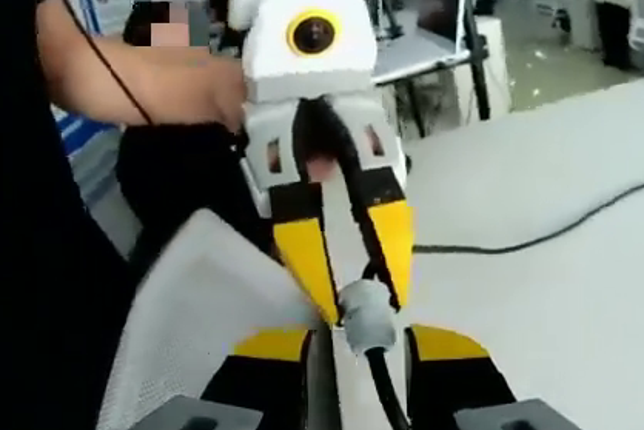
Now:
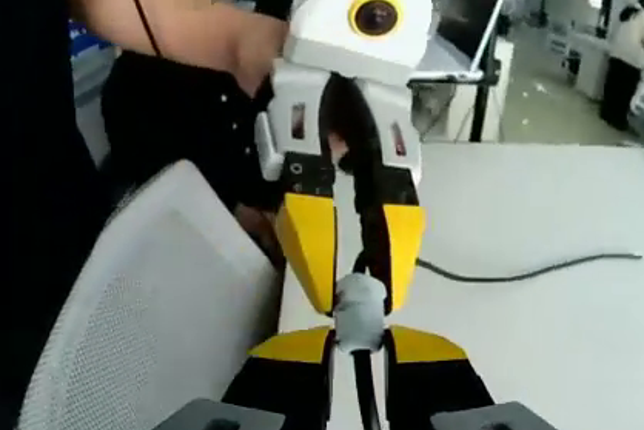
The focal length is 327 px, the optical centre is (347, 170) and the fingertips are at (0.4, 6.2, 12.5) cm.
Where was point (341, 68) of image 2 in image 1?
[304, 92]
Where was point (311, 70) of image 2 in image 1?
[279, 102]
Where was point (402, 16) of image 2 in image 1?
[339, 25]
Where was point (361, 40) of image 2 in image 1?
[309, 61]
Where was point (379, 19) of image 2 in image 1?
[317, 35]
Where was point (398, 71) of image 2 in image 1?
[356, 77]
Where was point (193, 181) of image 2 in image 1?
[213, 226]
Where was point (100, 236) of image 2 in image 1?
[135, 300]
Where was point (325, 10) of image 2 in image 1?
[267, 43]
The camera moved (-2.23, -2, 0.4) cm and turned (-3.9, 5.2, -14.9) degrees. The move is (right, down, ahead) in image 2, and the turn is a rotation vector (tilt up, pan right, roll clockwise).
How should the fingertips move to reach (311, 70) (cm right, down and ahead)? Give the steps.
In image 1: (279, 102)
Lens distortion: small
With the camera's turn undone = (279, 102) rotated by (3.9, -5.2, 14.9) degrees = (270, 57)
Shift in x = 270 - 311 = -41 px
Pixels from centre = 270 - 347 = -77 px
Depth = (focal length * move right - pixels from centre * move ahead) / shift = (327 * (-2.23) - (-77) * 0.4) / (-41) = (-729.21 - (-30.8)) / (-41) = -698.41 / (-41) = 17.0 cm
Right of the camera ≈ -1.9 cm
Down from the camera ≈ -5.4 cm
From the fingertips = (right, down, depth) - fingertips = (-1.9, -5.4, 17.0) - (0.4, 6.2, 12.5) = (-2.3, -11.6, 4.5) cm
Between the fingers? no
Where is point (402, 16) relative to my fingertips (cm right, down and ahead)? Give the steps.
In image 1: (339, 25)
Lens distortion: large, but it has little effect on this depth
With the camera's turn undone = (339, 25) rotated by (3.9, -5.2, 14.9) degrees = (351, -3)
Shift in x = 351 - 402 = -51 px
Pixels from centre = 351 - 347 = 4 px
Depth = (focal length * move right - pixels from centre * move ahead) / shift = (327 * (-2.23) - 4 * 0.4) / (-51) = (-729.21 - 1.6) / (-51) = -730.81 / (-51) = 14.3 cm
Right of the camera ≈ 2.6 cm
Down from the camera ≈ -7.4 cm
From the fingertips = (right, down, depth) - fingertips = (2.6, -7.4, 14.3) - (0.4, 6.2, 12.5) = (2.2, -13.6, 1.8) cm
Between the fingers? no
